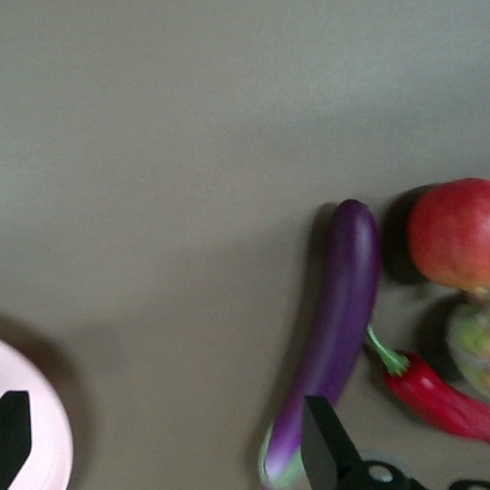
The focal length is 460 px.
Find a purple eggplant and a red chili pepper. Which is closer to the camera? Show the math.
Purple eggplant: pixel (352, 249), depth ≈ 30.8 cm
Red chili pepper: pixel (460, 415), depth ≈ 33.9 cm
Comparison: 30.8 < 33.9
Closer: purple eggplant
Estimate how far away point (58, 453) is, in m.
0.337
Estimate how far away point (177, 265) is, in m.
0.338
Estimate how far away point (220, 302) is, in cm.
34.6
